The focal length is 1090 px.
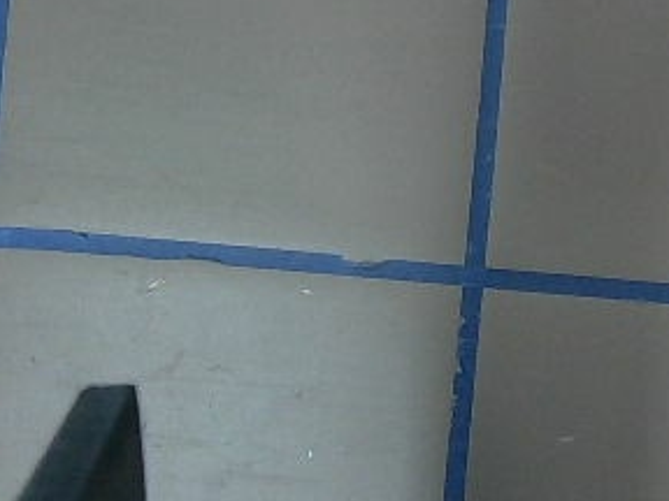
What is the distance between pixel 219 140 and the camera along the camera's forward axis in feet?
1.718

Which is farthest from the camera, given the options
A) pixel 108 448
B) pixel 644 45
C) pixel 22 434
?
pixel 22 434

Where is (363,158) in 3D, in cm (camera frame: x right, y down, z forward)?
(1.4, -4.4, 52.0)

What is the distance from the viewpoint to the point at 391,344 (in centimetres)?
52.7

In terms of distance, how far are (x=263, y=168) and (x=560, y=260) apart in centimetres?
14.9

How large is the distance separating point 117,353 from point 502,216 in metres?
0.196

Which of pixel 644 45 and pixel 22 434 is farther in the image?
pixel 22 434

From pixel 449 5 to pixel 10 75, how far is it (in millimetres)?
214

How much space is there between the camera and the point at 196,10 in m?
0.519

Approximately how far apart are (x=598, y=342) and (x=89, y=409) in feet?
1.356

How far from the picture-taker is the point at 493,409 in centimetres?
52.7

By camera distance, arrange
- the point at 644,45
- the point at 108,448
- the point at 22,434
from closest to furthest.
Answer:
the point at 108,448
the point at 644,45
the point at 22,434

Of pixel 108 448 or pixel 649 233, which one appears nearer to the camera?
pixel 108 448

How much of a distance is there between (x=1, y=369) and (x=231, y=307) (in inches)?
4.53

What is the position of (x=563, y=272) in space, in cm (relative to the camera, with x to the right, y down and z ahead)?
(11.0, 1.0, 51.9)

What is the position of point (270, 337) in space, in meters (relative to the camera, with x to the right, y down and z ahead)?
(-0.030, 0.041, 0.530)

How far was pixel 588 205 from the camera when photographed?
515mm

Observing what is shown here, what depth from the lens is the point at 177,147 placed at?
0.525 m

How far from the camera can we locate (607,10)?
1.663 ft

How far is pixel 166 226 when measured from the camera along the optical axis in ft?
1.735

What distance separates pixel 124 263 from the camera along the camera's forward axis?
531mm

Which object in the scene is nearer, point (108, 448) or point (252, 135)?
point (108, 448)

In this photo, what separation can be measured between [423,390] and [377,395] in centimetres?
2.2
